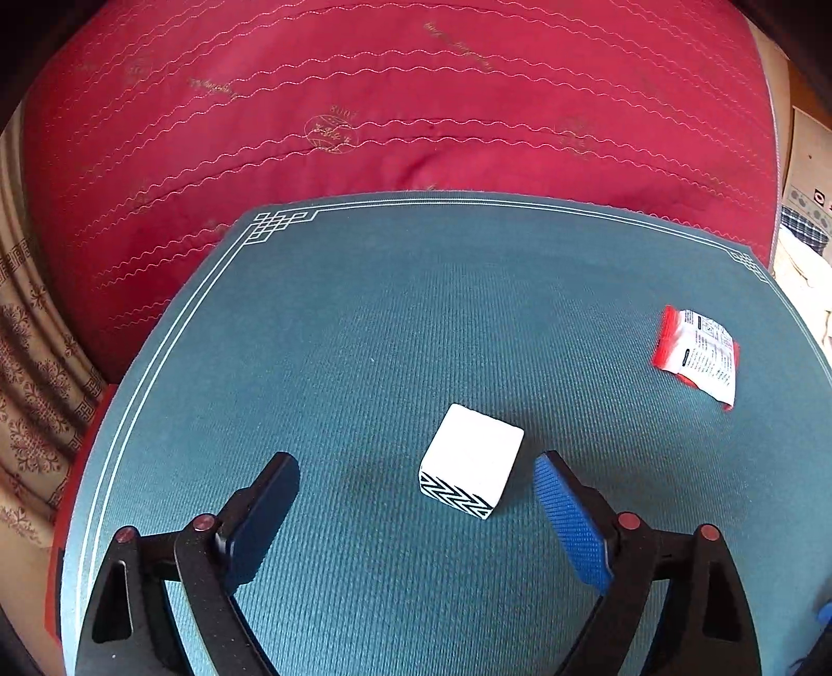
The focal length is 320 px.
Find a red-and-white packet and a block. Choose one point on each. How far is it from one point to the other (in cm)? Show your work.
Red-and-white packet: at (694, 348), depth: about 14.4 cm
Block: at (472, 451), depth: about 11.0 cm
Offset in the image plane: about 15.8 cm
Depth offset = 14.4 - 11.0 = 3.4 cm
Distance = sqrt(offset in the image plane^2 + depth offset^2) = sqrt(15.8^2 + 3.4^2) = 16.2 cm
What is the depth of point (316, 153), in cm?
32.4
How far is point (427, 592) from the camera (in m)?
0.103
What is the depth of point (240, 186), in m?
0.333
